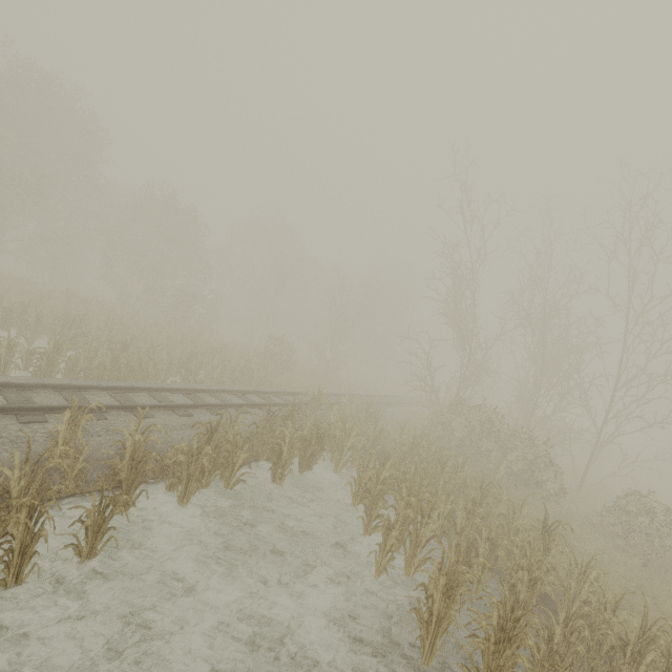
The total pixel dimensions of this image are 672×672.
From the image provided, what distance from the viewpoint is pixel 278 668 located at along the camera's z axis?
472 cm

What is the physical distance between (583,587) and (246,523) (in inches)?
278

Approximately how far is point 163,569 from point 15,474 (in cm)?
281

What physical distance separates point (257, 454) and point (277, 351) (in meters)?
14.3

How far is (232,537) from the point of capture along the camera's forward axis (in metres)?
7.05

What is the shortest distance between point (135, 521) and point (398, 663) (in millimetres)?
5374

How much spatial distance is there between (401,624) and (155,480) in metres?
5.97

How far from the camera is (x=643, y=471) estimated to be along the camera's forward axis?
109 feet

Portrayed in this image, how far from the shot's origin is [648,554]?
1095 centimetres

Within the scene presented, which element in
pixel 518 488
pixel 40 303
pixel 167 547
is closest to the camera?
pixel 167 547

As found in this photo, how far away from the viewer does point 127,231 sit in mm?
31047

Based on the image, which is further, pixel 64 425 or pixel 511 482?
pixel 511 482

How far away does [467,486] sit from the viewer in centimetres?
1093

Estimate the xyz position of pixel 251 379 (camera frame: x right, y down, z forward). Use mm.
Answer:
(-4729, 2438, 18797)

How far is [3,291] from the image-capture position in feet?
63.2

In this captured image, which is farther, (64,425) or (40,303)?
(40,303)

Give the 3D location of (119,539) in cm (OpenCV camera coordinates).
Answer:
(-397, 372, 614)

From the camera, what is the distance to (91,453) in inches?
284

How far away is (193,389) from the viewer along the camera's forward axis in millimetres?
12578

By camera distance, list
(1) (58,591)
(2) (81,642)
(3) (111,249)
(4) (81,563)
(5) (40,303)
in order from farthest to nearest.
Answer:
(3) (111,249) → (5) (40,303) → (4) (81,563) → (1) (58,591) → (2) (81,642)

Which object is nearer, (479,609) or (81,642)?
(81,642)

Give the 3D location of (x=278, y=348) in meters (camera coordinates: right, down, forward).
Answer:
(-4.05, 0.86, 23.80)
